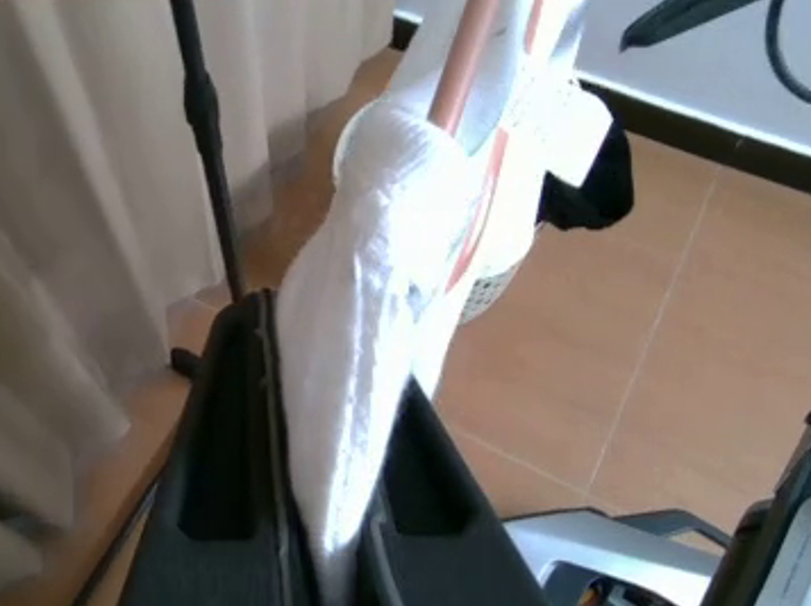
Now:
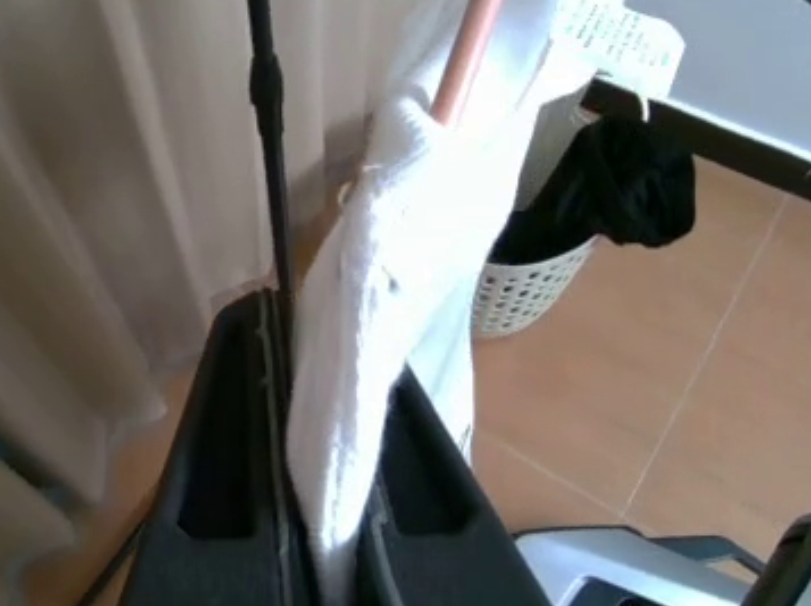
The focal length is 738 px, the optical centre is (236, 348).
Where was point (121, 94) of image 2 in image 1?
[56, 118]
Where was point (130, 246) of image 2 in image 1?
[79, 268]
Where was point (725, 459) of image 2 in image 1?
[680, 430]
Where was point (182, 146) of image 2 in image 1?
[124, 164]
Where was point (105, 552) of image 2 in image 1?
[79, 576]
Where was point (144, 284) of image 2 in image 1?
[96, 304]
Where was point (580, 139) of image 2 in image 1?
hidden
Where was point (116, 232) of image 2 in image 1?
[63, 256]
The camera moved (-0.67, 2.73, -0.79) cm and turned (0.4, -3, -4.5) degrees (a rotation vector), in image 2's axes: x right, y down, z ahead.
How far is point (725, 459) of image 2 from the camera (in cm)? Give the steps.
Match in image 1: (680, 430)
Lens distortion: small
Without the rotation = (680, 430) rotated by (-0.4, 3, 4.5) degrees = (726, 475)
Parallax in y = 475 - 459 = 16 px
Pixels from centre = 475 - 348 = 127 px
Depth = (focal length * move down - pixels from centre * move ahead) / parallax = (738 * 2.73 - 127 * (-0.79)) / 16 = (2014.74 - (-100.33)) / 16 = 2115.07 / 16 = 132.2 cm
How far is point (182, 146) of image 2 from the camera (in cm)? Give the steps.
Match in image 1: (124, 164)
Lens distortion: small
Without the rotation = (124, 164) rotated by (-0.4, 3, 4.5) degrees = (178, 164)
Parallax in y = 164 - 146 = 18 px
Pixels from centre = 164 - 348 = -184 px
Depth = (focal length * move down - pixels from centre * move ahead) / parallax = (738 * 2.73 - (-184) * (-0.79)) / 18 = (2014.74 - 145.36) / 18 = 1869.38 / 18 = 103.9 cm
